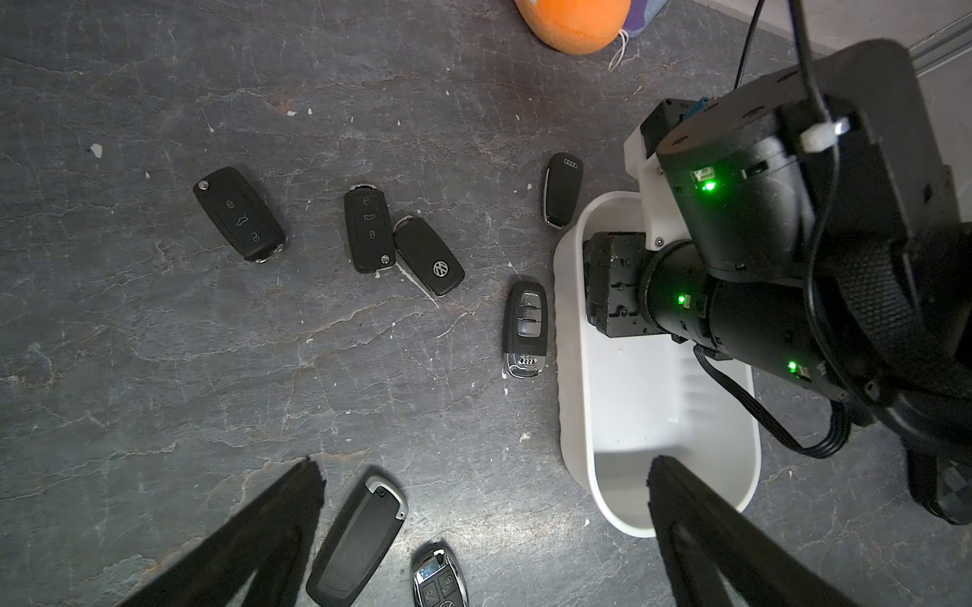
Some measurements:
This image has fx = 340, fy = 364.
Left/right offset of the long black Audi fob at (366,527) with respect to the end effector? 8.4cm to the left
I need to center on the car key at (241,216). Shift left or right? left
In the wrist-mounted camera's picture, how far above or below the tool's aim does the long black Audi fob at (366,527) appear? 16.0cm down
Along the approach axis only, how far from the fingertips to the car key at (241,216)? around 18.1cm
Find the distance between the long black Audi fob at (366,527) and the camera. around 23.9cm
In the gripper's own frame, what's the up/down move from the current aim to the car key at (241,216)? 2.1cm up
